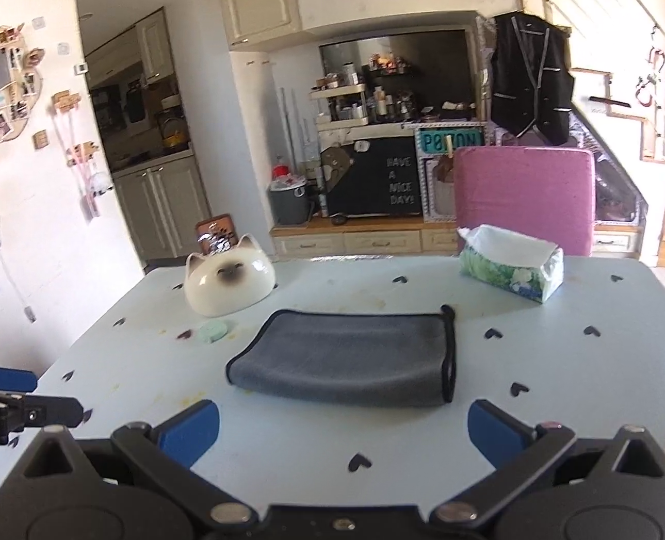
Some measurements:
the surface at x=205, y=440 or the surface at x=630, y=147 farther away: surface at x=630, y=147
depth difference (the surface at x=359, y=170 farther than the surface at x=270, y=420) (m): 1.8
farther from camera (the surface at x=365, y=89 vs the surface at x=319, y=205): surface at x=319, y=205
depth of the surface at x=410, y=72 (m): 2.0
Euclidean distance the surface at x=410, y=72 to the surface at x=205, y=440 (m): 2.3
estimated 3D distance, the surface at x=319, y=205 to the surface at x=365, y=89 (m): 0.8
